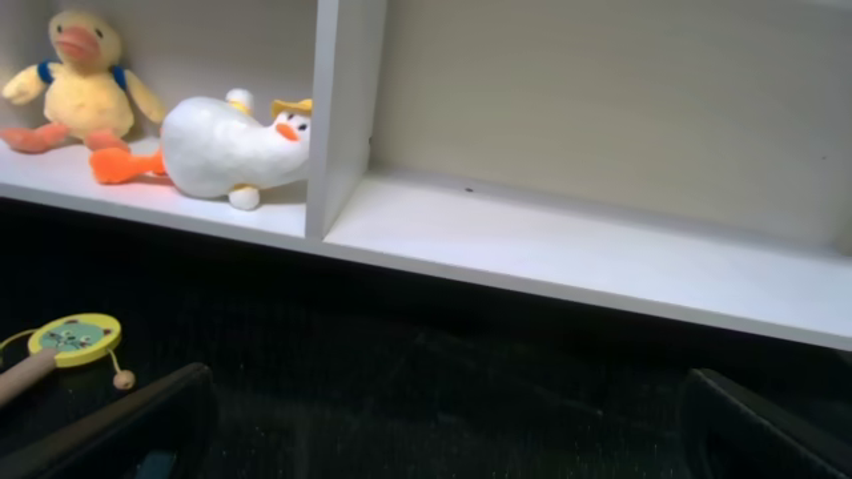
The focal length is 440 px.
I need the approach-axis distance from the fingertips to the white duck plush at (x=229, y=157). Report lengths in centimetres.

About 23.0 centimetres

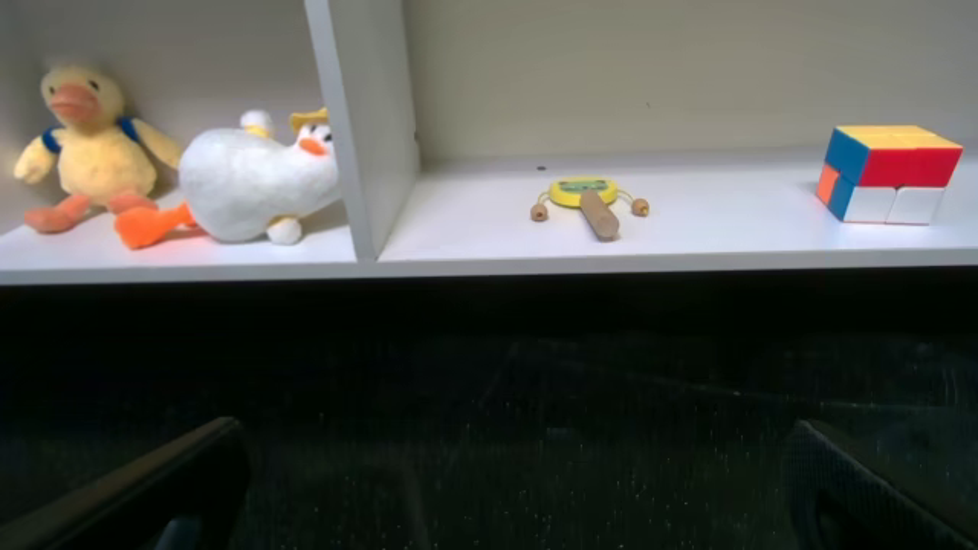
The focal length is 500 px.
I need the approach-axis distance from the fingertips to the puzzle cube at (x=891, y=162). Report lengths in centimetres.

About 23.4 centimetres

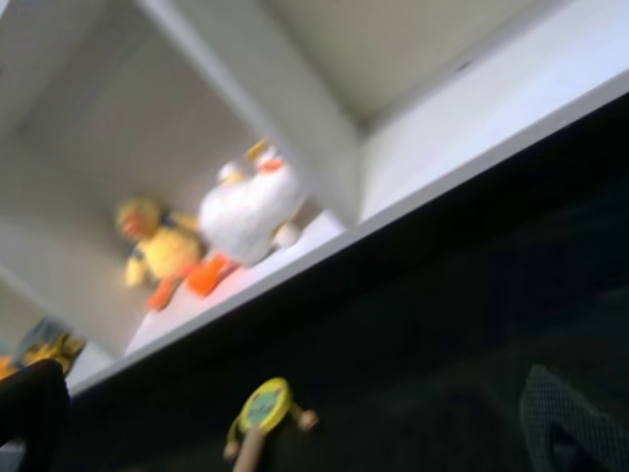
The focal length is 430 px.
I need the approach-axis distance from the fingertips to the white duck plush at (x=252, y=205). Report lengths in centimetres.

About 24.8 centimetres

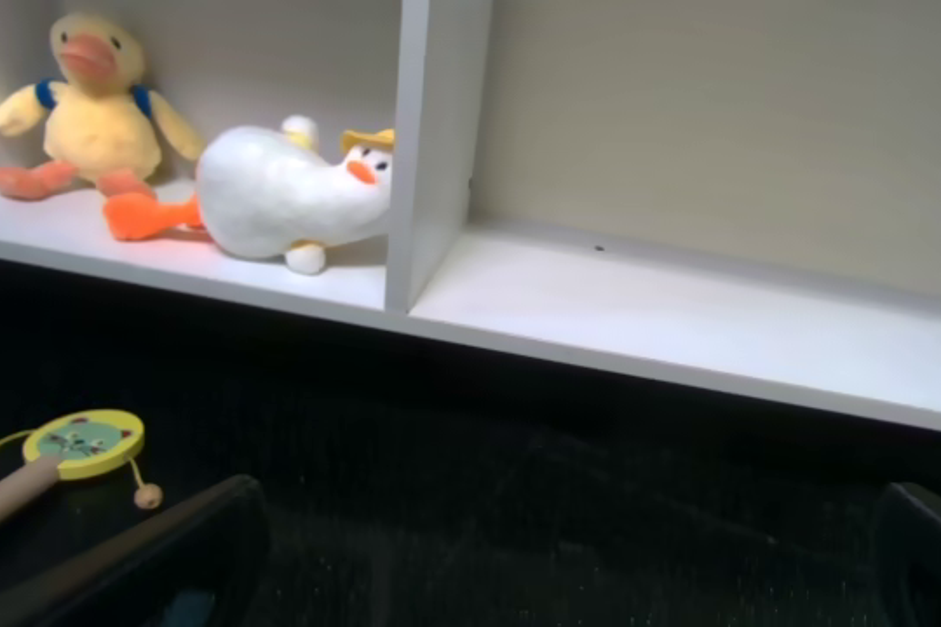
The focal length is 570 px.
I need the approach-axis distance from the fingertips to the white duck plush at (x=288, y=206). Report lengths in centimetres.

About 23.0 centimetres

